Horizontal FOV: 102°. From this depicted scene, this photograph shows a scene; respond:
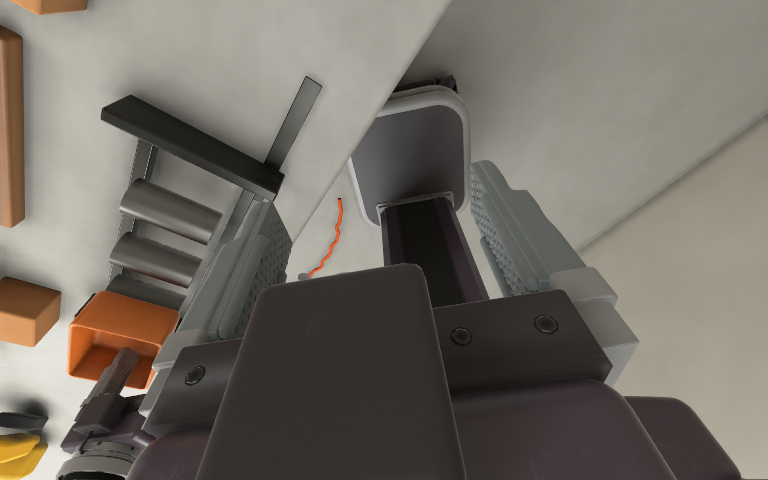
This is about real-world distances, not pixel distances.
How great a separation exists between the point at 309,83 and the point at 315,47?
3.5 cm

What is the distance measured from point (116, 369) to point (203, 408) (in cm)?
51.4

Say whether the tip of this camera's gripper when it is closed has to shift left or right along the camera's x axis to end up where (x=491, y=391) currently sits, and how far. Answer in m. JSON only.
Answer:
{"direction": "right", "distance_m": 0.025}

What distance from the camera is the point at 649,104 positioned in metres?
1.156

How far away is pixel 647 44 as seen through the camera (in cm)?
103.1

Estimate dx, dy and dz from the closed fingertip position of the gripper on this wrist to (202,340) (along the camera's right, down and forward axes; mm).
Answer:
(-49, 47, -65)

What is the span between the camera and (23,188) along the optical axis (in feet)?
1.319

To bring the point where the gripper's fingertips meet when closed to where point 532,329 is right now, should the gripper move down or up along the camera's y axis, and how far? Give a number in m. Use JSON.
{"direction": "down", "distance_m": 0.036}

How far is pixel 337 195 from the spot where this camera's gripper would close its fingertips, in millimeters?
1205

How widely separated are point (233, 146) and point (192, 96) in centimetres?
6.4

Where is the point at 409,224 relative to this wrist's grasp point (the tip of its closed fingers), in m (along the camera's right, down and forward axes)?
(0.084, -0.031, 0.815)

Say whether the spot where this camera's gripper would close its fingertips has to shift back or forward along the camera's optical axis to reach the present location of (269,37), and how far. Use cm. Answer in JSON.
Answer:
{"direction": "forward", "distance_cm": 16.0}

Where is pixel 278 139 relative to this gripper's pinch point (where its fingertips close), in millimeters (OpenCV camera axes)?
(-123, -105, 223)

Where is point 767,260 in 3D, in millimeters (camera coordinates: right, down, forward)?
(1270, 68, 1039)

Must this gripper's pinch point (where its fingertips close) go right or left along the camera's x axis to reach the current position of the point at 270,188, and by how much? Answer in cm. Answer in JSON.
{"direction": "left", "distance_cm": 13.0}

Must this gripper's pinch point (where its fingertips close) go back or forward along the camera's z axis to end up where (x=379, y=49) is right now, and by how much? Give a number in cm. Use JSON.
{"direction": "forward", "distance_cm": 17.1}

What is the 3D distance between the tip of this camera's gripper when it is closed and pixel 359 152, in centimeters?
84.3

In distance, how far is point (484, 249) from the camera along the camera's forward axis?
0.134 meters

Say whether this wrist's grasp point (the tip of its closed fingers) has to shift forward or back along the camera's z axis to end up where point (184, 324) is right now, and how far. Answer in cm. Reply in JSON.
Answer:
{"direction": "back", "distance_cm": 5.9}

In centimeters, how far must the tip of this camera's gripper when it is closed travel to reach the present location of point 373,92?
24.8
